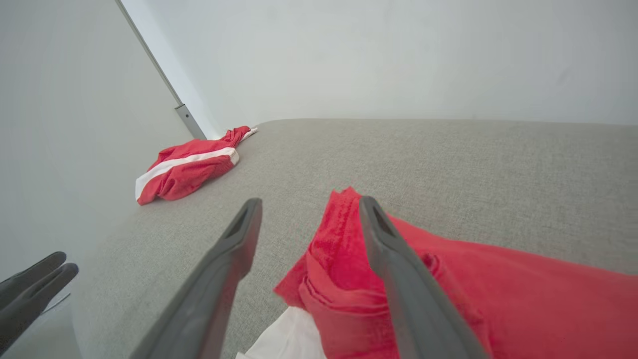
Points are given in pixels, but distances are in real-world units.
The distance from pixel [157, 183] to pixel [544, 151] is 499 millimetres.
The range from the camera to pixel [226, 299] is 70 millimetres.
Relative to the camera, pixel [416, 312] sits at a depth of 61 millimetres.
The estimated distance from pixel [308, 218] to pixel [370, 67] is 427 millimetres.
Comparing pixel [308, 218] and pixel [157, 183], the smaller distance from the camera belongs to pixel [308, 218].
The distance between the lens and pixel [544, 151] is 226 millimetres.
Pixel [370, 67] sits 525 millimetres from the camera.
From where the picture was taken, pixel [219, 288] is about 68 millimetres away.
